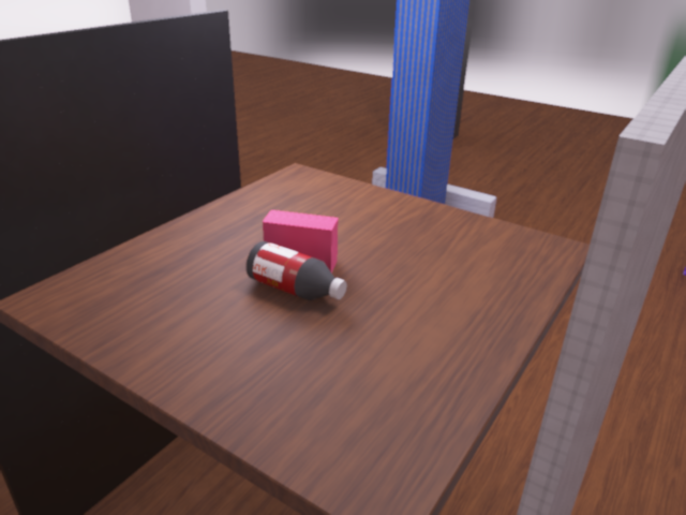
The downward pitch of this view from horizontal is 30°.
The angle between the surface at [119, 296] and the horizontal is 0°.
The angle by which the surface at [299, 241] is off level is 90°.
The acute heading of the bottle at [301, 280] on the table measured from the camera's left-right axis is 32°.
